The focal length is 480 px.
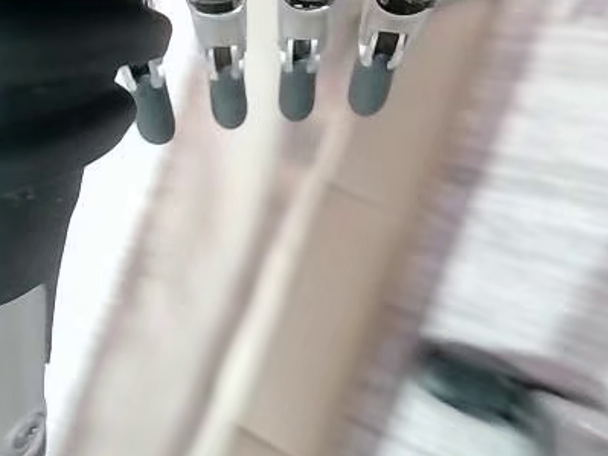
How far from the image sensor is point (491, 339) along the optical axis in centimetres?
52.9

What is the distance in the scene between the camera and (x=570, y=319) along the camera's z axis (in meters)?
0.544

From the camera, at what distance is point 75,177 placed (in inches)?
2.58

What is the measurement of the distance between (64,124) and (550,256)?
56.9 cm

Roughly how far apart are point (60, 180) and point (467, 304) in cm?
50.9

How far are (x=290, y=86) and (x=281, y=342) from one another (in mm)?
293

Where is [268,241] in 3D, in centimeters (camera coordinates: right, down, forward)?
(-2.8, 1.1, 38.1)

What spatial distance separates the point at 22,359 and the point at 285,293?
0.351m

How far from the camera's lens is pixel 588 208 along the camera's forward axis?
0.554 meters

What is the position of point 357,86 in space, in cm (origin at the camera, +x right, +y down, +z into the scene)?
(1.9, -5.1, 17.3)

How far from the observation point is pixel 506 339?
0.533 metres

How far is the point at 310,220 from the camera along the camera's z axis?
43.3 cm

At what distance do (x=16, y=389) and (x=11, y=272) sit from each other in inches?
0.96

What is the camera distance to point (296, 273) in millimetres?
428

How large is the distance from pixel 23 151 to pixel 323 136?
38.1cm

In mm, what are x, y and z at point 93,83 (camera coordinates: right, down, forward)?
(-28, -19, 60)

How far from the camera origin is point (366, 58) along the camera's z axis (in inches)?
6.29

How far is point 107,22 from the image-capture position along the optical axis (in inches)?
2.22
